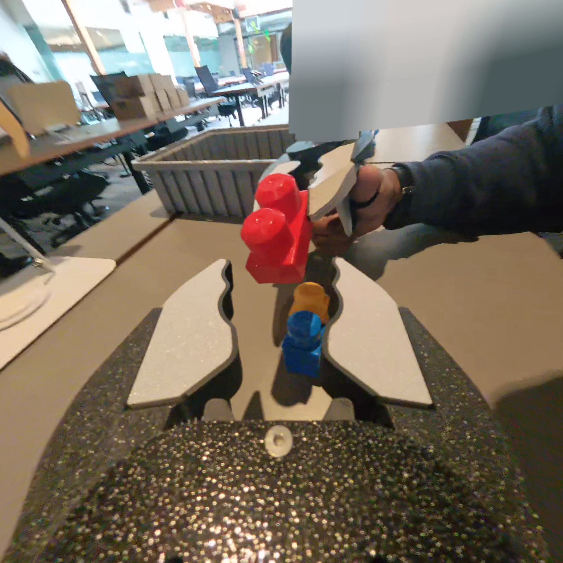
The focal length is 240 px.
In camera coordinates, pixel x=225, y=321 has a depth of 83 millimeters.
In camera coordinates, pixel x=237, y=214 has a depth of 451 millimeters.
In camera coordinates, pixel x=45, y=161 has a depth of 1279 millimeters.
